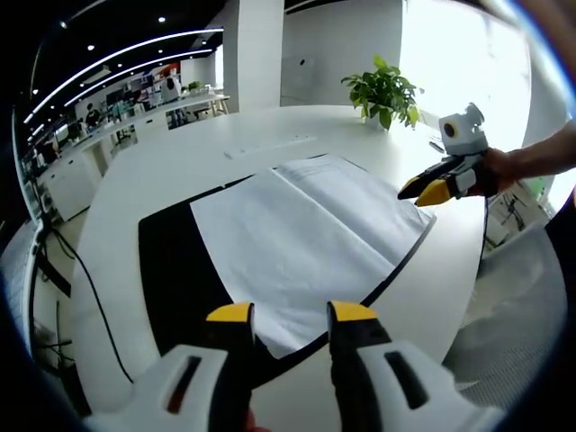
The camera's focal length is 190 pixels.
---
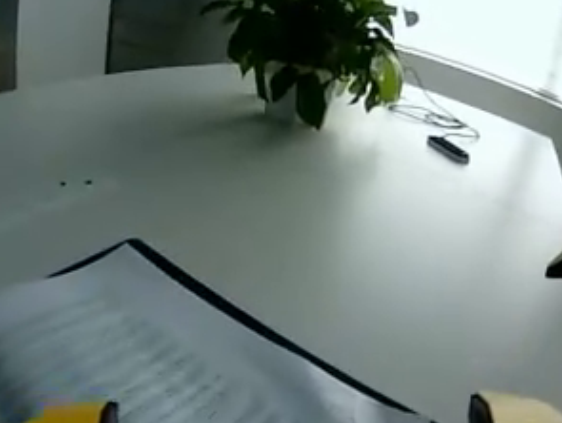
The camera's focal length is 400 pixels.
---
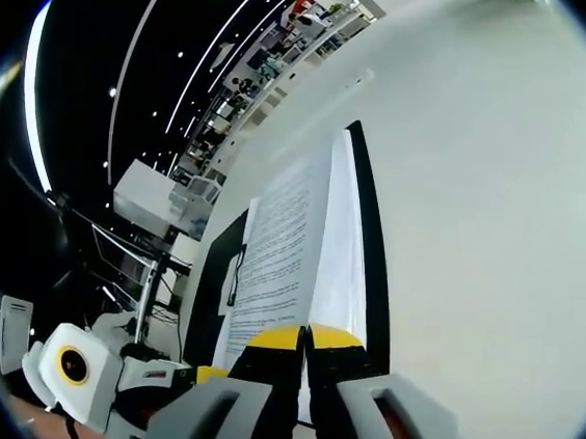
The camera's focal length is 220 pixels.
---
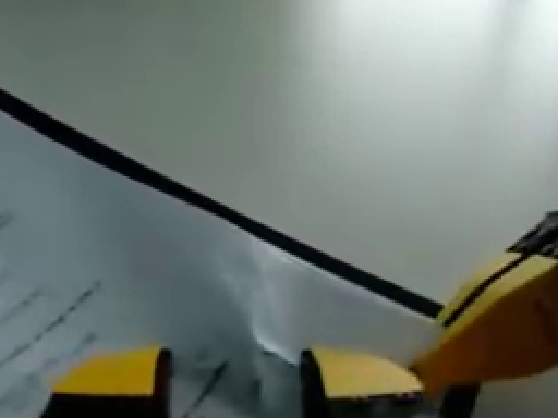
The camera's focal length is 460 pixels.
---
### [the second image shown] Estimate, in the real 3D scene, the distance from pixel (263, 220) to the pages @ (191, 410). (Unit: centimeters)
The pages @ (191, 410) lie at a distance from pixel (263, 220) of about 25.9 centimetres.

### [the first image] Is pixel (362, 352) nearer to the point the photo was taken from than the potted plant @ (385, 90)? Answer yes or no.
yes

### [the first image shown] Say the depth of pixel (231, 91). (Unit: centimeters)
The z-distance from the camera to pixel (231, 91) is 232.4 centimetres.

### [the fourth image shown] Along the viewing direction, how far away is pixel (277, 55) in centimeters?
Relative to the camera, pixel (277, 55) sits at a depth of 29.0 centimetres.

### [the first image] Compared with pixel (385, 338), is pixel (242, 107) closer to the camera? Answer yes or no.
no

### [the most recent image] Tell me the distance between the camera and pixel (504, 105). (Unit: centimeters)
The picture puts pixel (504, 105) at a depth of 27.4 centimetres.

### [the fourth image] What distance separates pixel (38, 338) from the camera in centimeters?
Seen from the camera, pixel (38, 338) lies at a depth of 12.2 centimetres.

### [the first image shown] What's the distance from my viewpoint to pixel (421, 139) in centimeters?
The camera sees pixel (421, 139) at a depth of 79.4 centimetres.

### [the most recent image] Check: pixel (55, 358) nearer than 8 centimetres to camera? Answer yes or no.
no

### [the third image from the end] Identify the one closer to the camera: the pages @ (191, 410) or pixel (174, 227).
When the pages @ (191, 410) and pixel (174, 227) are compared by distance to the camera, the closer is the pages @ (191, 410).

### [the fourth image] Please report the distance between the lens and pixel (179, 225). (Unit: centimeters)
In camera coordinates, pixel (179, 225) has a depth of 16.1 centimetres.

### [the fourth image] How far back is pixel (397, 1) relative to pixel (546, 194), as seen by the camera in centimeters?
Behind pixel (546, 194), at a greater camera distance, sits pixel (397, 1), by 20.1 centimetres.

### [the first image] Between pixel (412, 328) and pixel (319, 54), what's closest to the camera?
Pixel (412, 328) and pixel (319, 54) differ in depth, and the closer of them is pixel (412, 328).

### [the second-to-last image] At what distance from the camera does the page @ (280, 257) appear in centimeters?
Relative to the camera, the page @ (280, 257) sits at a depth of 22.4 centimetres.

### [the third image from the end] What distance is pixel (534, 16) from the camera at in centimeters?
The depth at pixel (534, 16) is 168.3 centimetres.

